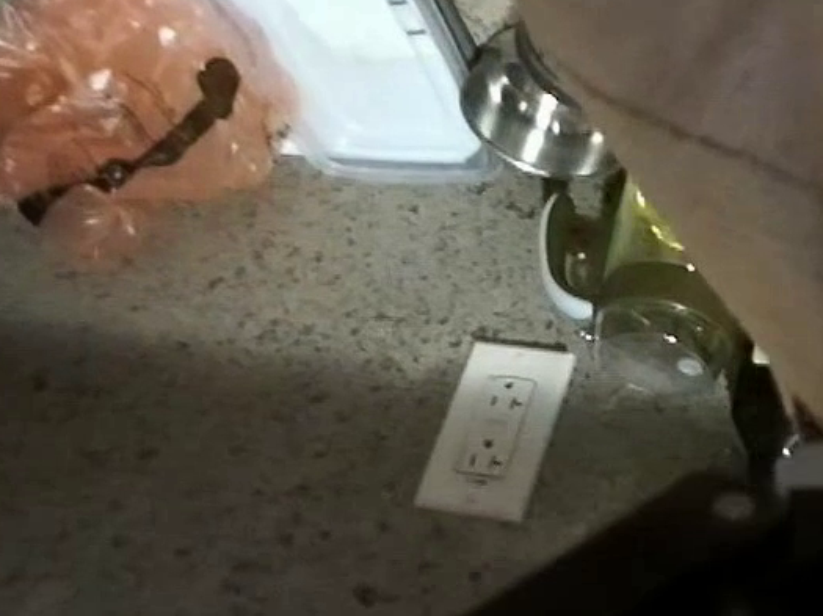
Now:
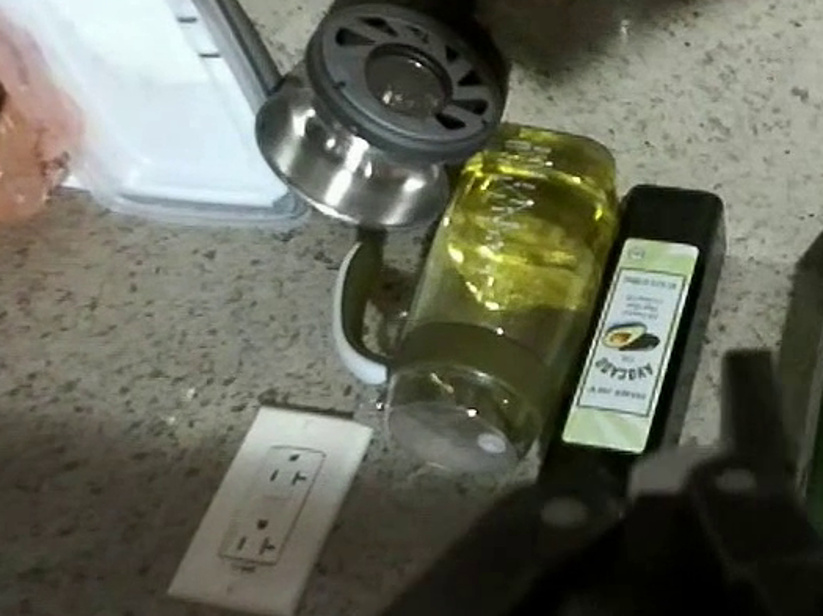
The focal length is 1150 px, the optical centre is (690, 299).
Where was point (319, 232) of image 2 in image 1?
[508, 184]
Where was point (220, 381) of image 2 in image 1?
[436, 321]
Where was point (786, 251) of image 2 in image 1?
out of view
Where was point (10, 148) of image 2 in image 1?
[243, 123]
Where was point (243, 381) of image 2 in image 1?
[456, 320]
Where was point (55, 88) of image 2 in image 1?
[278, 68]
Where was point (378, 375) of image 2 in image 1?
[585, 311]
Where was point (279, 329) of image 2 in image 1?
[482, 273]
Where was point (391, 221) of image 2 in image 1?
[581, 172]
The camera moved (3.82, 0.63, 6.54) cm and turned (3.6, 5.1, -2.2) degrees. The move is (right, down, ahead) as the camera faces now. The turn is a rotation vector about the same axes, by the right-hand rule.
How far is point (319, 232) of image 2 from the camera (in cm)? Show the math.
In image 1: (508, 184)
Lens distortion: small
With the camera's turn undone = (508, 184) rotated by (-3.6, -5.1, 2.2) degrees = (406, 246)
Shift in x = 406 - 319 = 87 px
Pixels from centre = 406 - 690 = -284 px
Depth = (focal length * move right - pixels from centre * move ahead) / shift = (1150 * 3.82 - (-284) * 6.54) / 87 = (4393 - (-1857.36)) / 87 = 6250.36 / 87 = 71.8 cm
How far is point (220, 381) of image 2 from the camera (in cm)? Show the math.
In image 1: (436, 321)
Lens distortion: small
With the camera's turn undone = (436, 321) rotated by (-3.6, -5.1, 2.2) degrees = (323, 383)
Shift in x = 323 - 220 = 103 px
Pixels from centre = 323 - 690 = -367 px
Depth = (focal length * move right - pixels from centre * move ahead) / shift = (1150 * 3.82 - (-367) * 6.54) / 103 = (4393 - (-2400.18)) / 103 = 6793.18 / 103 = 66.0 cm
